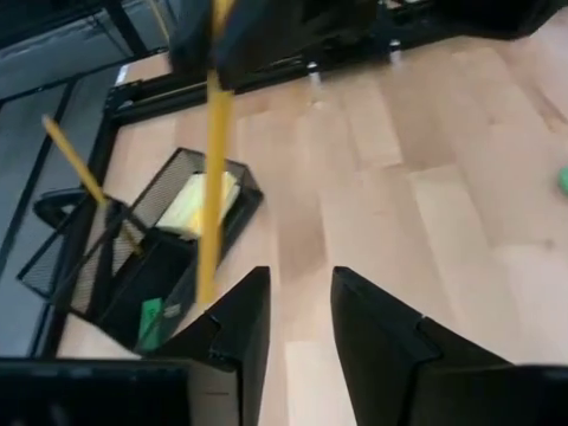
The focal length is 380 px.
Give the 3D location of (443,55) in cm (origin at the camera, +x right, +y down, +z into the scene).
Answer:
(19.8, -19.7, 48.5)

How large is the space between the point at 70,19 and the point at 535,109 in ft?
11.279

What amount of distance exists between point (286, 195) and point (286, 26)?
31.3 centimetres

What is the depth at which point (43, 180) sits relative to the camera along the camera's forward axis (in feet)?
6.535

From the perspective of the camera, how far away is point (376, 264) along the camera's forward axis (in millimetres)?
352

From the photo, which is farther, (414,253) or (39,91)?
(39,91)

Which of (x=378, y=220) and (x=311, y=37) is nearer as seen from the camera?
(x=311, y=37)

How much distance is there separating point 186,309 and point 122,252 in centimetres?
8.3

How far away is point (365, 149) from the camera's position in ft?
1.413

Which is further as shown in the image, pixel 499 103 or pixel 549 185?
pixel 499 103

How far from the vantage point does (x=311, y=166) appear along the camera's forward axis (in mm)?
437

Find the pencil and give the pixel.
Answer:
(211, 154)

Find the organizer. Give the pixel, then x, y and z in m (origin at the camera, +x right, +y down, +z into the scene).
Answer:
[141, 256], at (-0.147, 0.044, 0.387)

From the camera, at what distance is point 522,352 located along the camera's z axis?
0.285m

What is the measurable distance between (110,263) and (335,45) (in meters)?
0.386

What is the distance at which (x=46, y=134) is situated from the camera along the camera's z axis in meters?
2.261

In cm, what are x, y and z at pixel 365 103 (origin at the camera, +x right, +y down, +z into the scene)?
(9.8, -13.3, 47.2)

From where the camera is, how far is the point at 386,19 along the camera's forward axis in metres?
0.510

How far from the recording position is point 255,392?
0.074 m
